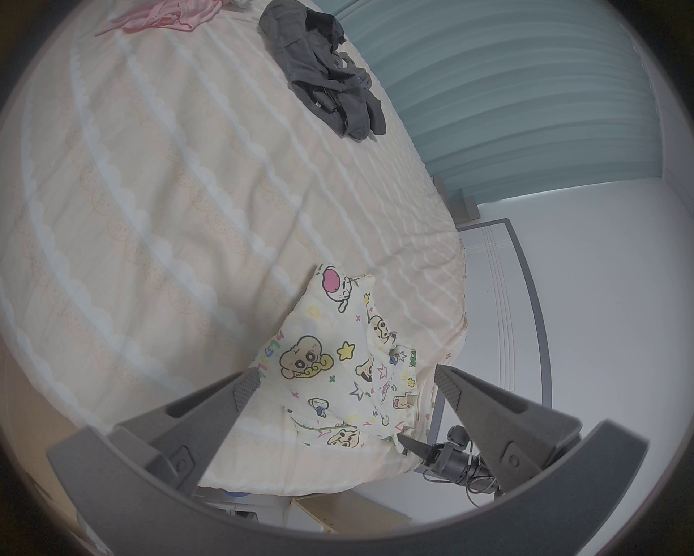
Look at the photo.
Tell me whether pixel (272, 173) is closer to the camera than pixel (362, 200).
yep
Of pixel (179, 298) and pixel (508, 224), which lies nearer to the camera?
pixel (179, 298)
closer one? pixel (375, 345) / pixel (509, 261)
pixel (375, 345)
Depth of pixel (295, 260) from the viewer? Report lengths in millimetres.
222 mm
